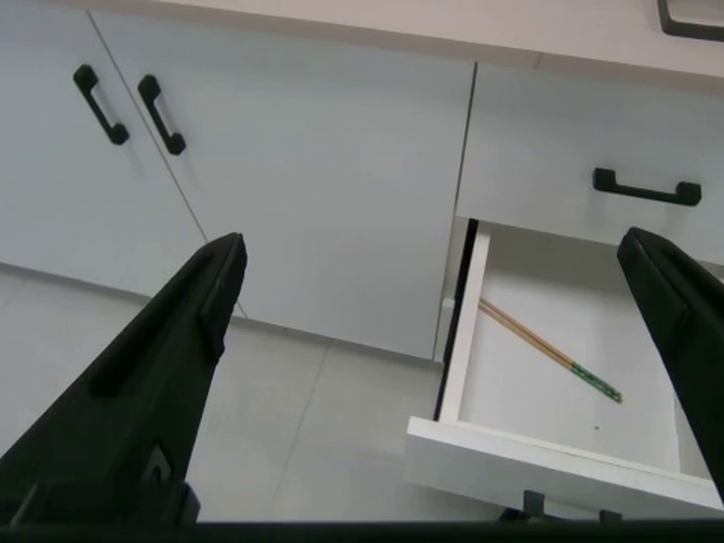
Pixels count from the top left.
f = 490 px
The surface at 269,408 has a depth from the camera of 105.8 cm.
In this image, the depth of the surface at 113,317 is roughly 121.5 cm.
In camera coordinates, the surface at 76,411 has a depth of 8.0 cm.
Along the camera's viewing axis, the surface at 427,27 is 43.2 cm out.
